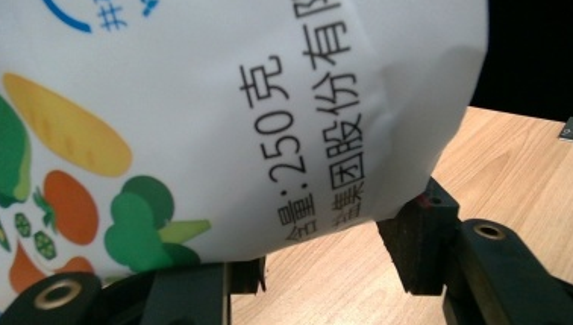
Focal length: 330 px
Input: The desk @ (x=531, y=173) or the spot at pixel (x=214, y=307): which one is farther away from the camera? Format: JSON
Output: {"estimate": "desk @ (x=531, y=173)"}
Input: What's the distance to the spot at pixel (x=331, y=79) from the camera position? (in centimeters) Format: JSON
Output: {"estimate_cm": 4.9}
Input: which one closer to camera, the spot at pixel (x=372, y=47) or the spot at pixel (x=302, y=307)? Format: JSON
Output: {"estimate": "spot at pixel (x=372, y=47)"}
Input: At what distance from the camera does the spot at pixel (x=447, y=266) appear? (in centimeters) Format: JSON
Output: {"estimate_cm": 7.6}
